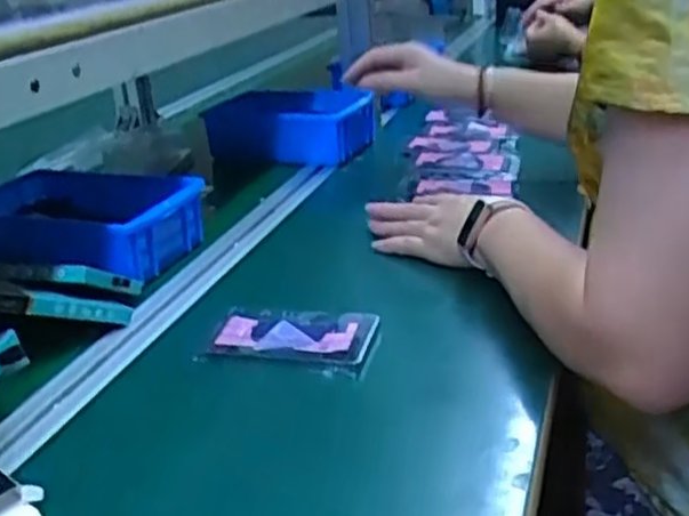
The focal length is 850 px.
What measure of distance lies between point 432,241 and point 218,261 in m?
0.193

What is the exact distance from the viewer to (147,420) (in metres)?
0.546

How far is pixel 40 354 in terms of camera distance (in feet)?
1.970

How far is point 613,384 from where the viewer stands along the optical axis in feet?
1.599

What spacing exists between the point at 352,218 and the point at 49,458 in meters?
0.378

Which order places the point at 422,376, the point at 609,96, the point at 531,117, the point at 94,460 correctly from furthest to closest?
the point at 531,117 → the point at 422,376 → the point at 94,460 → the point at 609,96

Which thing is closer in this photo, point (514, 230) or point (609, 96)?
point (609, 96)

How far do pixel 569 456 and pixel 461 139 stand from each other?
47.6 cm

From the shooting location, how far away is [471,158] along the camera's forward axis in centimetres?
96.8

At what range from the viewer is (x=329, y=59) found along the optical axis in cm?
128.3

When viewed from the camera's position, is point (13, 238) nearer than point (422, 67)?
Yes

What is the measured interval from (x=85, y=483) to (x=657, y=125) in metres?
0.372

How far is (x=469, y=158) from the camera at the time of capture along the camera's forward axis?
967 mm

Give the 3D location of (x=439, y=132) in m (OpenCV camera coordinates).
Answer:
(0.120, -0.158, 1.064)

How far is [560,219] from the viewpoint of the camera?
88.8cm

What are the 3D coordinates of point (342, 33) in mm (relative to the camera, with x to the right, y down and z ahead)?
(-3, -317, 1197)

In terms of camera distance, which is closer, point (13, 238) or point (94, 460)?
point (94, 460)

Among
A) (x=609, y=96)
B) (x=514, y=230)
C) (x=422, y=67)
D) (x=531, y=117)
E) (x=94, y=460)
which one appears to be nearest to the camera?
(x=609, y=96)

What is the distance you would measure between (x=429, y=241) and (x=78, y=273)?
0.932ft

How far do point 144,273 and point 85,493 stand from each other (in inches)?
10.75

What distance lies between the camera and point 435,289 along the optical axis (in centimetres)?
69.3

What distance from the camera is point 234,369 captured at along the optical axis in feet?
1.895

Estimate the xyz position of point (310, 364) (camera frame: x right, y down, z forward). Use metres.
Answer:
(-0.023, 0.073, 0.576)
